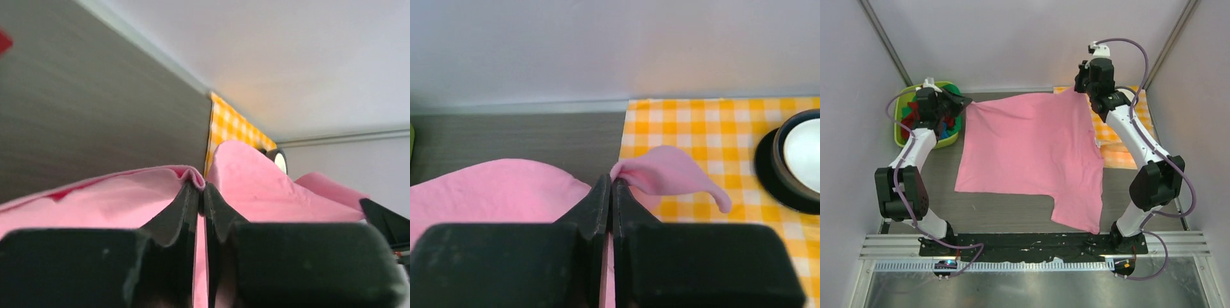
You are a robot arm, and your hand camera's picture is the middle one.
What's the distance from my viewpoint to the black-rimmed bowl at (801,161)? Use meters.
0.374 m
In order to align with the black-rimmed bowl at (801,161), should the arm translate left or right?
Right
